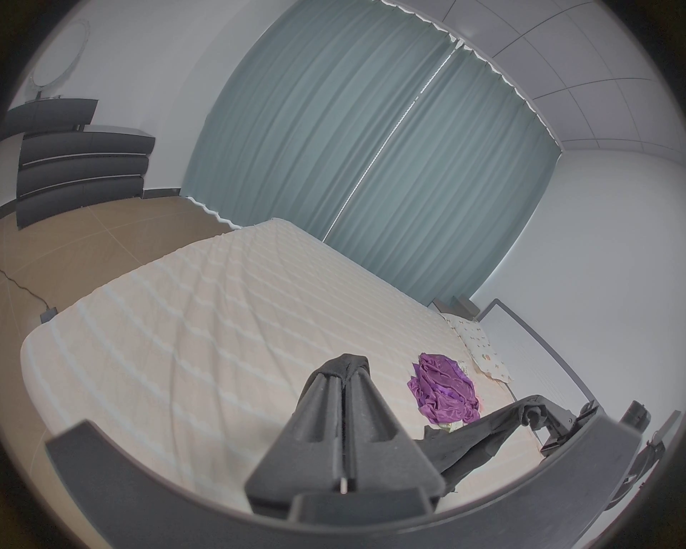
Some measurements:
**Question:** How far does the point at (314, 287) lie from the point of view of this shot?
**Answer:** About 743 mm

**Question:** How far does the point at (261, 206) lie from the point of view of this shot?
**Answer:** About 1573 mm

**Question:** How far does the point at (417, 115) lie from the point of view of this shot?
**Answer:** About 1185 mm

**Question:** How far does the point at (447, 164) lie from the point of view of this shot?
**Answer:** About 1330 mm

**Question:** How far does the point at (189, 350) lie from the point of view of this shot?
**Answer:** About 270 mm

